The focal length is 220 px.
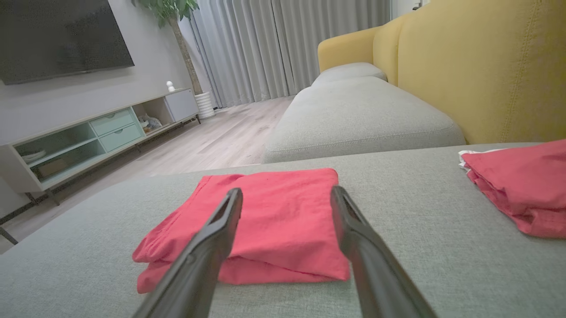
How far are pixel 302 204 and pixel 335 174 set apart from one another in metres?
0.075

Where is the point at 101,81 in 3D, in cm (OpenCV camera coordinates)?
(-184.6, -97.2, 213.5)

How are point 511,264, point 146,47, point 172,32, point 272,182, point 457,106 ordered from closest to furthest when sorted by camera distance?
point 511,264 → point 272,182 → point 457,106 → point 146,47 → point 172,32

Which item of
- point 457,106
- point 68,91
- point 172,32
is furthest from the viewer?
point 172,32

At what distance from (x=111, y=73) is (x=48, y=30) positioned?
613 mm

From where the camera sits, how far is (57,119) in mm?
1769

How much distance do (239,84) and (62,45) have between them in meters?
2.382

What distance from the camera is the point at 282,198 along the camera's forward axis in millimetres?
235

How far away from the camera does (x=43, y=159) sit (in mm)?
1519

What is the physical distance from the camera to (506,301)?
146 millimetres

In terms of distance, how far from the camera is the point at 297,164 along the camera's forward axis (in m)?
0.422

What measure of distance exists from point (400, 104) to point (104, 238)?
81.0 centimetres

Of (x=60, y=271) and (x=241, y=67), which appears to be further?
(x=241, y=67)

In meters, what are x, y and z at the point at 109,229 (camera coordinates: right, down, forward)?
(-0.276, 0.084, 0.338)

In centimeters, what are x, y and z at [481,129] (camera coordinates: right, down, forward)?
(48.0, -11.6, 51.4)

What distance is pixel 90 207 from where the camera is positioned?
1.485ft

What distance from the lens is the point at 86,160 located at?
1807mm

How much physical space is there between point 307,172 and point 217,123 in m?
2.866

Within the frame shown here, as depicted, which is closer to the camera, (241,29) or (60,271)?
(60,271)

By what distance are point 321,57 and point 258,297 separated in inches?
115.42

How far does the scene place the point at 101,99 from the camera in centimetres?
213.7

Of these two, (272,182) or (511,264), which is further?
(272,182)

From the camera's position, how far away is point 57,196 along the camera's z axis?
5.439 ft
